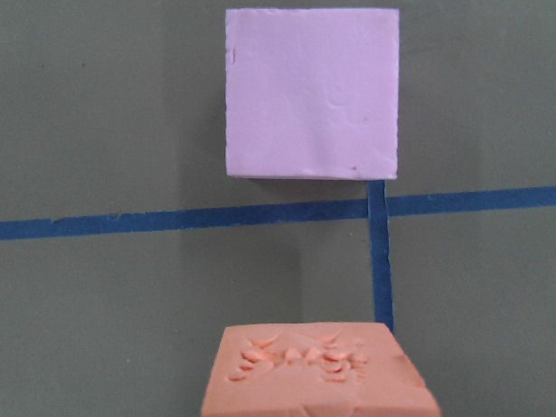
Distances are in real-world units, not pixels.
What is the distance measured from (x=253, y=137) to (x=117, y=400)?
0.533ft

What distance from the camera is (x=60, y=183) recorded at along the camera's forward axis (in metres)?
0.216

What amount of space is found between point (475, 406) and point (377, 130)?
0.158 meters

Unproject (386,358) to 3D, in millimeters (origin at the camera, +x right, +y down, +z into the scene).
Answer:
(33, 45, 126)

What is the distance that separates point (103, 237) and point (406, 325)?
0.529 ft

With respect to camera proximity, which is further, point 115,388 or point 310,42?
point 115,388

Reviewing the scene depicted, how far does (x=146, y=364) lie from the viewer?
220 millimetres

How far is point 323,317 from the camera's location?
214mm

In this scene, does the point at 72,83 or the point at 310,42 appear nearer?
the point at 310,42

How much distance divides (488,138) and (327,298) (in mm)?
113

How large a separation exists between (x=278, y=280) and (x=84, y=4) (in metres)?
0.170

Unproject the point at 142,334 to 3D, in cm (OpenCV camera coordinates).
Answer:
(-7.0, 6.5, 21.9)

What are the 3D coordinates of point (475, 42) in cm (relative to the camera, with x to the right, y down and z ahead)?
(9.7, -8.1, 20.4)

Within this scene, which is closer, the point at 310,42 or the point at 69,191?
the point at 310,42

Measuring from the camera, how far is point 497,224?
208 millimetres

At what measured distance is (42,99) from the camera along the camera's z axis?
0.214 m

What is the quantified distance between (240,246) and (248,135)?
77 mm

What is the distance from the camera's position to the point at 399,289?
212mm

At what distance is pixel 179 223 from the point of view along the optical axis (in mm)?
215

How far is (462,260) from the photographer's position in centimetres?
21.0

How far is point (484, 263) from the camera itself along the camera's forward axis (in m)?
0.210
